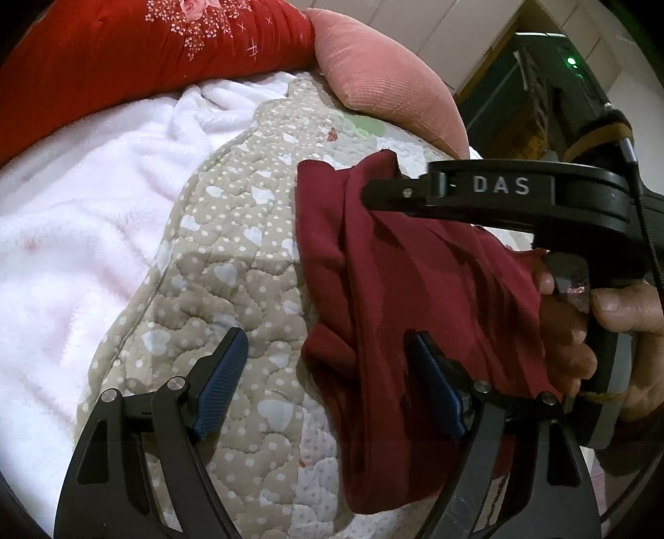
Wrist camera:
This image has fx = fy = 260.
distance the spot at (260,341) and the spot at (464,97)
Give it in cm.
297.7 cm
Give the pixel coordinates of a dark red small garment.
(415,299)
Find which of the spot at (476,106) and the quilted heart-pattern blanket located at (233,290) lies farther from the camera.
the spot at (476,106)
